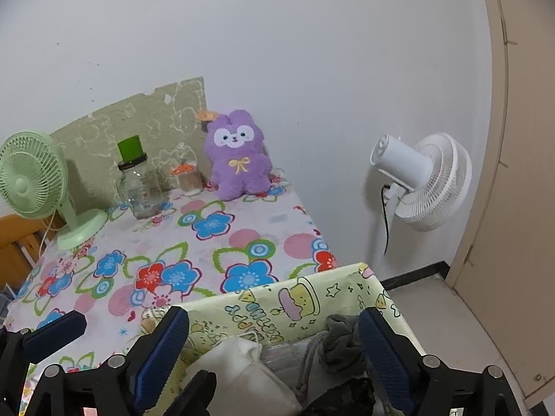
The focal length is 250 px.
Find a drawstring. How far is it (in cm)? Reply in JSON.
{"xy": [340, 343], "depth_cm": 18.2}
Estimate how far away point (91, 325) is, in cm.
29.3
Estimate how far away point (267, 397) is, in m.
0.17
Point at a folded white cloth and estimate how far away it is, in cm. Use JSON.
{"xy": [243, 387], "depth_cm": 17.1}
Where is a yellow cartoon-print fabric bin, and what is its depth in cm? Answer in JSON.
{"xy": [295, 298], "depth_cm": 20.4}
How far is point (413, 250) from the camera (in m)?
1.03
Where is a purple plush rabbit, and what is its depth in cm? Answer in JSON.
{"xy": [239, 156], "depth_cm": 51.6}
